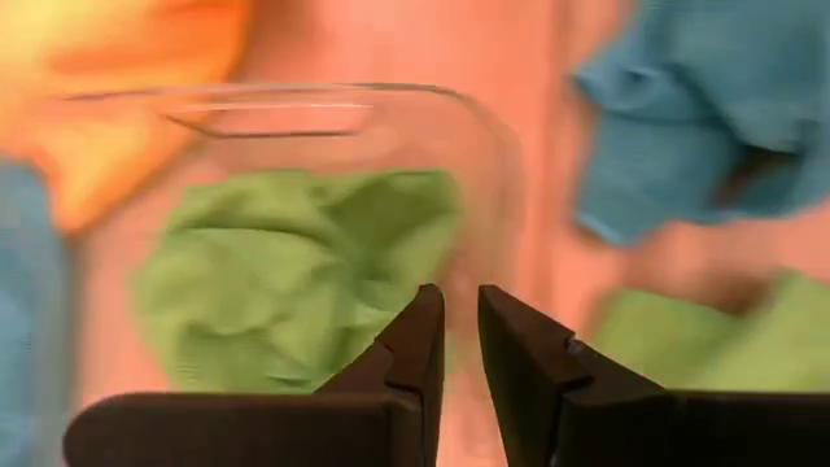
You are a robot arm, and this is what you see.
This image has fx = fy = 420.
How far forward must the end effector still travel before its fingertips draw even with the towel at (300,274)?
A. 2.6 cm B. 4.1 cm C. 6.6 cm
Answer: C.
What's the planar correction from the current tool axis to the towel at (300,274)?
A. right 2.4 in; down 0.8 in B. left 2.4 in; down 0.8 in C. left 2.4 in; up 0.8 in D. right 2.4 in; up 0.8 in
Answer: B.
